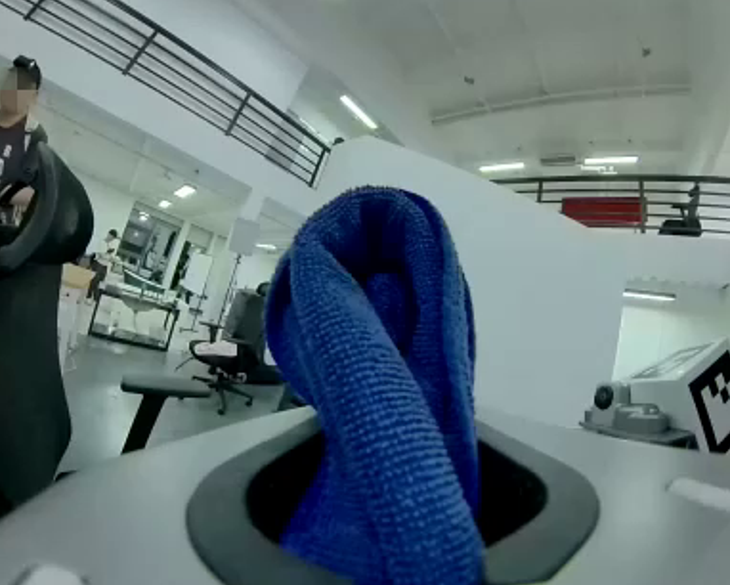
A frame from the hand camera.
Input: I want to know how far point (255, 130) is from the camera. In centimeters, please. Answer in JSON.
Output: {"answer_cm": 373.7}
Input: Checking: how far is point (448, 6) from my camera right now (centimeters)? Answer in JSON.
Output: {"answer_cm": 325.4}
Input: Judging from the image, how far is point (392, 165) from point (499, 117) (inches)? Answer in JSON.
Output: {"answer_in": 153.8}
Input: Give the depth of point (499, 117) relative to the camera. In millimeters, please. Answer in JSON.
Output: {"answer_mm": 5241}
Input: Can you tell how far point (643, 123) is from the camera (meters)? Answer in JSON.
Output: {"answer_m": 3.536}
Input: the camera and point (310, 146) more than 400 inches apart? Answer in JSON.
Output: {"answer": false}
